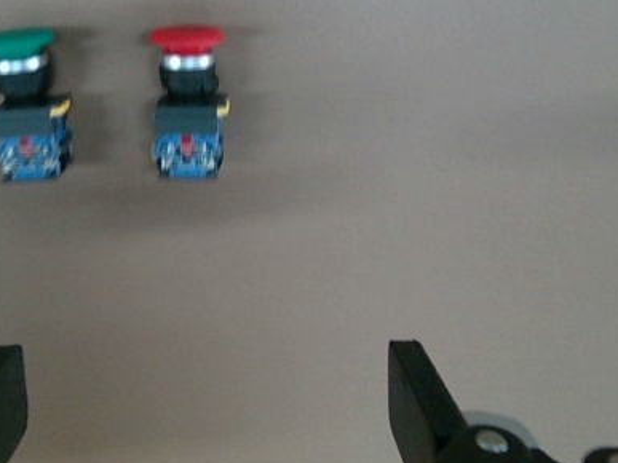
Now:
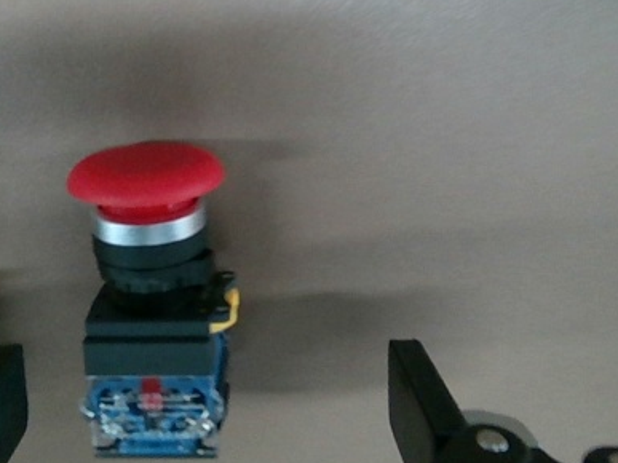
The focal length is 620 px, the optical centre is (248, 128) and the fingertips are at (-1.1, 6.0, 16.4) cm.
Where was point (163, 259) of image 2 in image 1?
[194, 75]
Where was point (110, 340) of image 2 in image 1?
[167, 116]
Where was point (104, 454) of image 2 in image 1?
[162, 177]
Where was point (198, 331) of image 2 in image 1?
[211, 112]
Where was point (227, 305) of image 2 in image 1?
[225, 103]
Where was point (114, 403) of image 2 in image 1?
[168, 148]
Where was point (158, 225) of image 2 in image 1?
[192, 58]
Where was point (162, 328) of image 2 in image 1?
[193, 110]
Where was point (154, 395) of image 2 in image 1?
[188, 144]
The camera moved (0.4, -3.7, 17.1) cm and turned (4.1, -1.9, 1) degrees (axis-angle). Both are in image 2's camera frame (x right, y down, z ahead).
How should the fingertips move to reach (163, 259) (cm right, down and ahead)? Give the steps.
Match in image 1: (194, 75)
Lens distortion: small
Corrected for the turn = (194, 75) rotated by (-4.1, 1.9, -1) degrees = (214, 120)
Parallax in y = 120 - 259 = -139 px
Pixels from centre = 120 - 128 = -8 px
Depth = (focal length * move down - pixels from centre * move ahead) / parallax = (620 * (-3.7) - (-8) * 17.1) / (-139) = (-2294 - (-136.8)) / (-139) = -2157.2 / (-139) = 15.5 cm
Right of the camera = (x - centre x) * depth / focal length = (163 - 248) * 15.5 / 620 = -2.1 cm
Down from the camera = (y - centre y) * depth / focal length = (259 - 128) * 15.5 / 620 = 3.3 cm
Offset = (right, down, depth) - fingertips = (-2.1, 3.3, 15.5) - (-1.1, 6.0, 16.4) = (-1.0, -2.7, -0.9) cm
Between the fingers? no
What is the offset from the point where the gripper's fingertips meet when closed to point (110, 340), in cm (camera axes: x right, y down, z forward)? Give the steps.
Match in image 1: (167, 116)
Lens distortion: small
Corrected for the turn = (167, 116) rotated by (-4.1, 1.9, -1) degrees = (188, 162)
Parallax in y = 162 - 340 = -178 px
Pixels from centre = 162 - 128 = 34 px
Depth = (focal length * move down - pixels from centre * move ahead) / parallax = (620 * (-3.7) - 34 * 17.1) / (-178) = (-2294 - 581.4) / (-178) = -2875.4 / (-178) = 16.2 cm
Right of the camera = (x - centre x) * depth / focal length = (110 - 248) * 16.2 / 620 = -3.6 cm
Down from the camera = (y - centre y) * depth / focal length = (340 - 128) * 16.2 / 620 = 5.5 cm
Offset = (right, down, depth) - fingertips = (-3.6, 5.5, 16.2) - (-1.1, 6.0, 16.4) = (-2.5, -0.5, -0.2) cm
Between the fingers? maybe
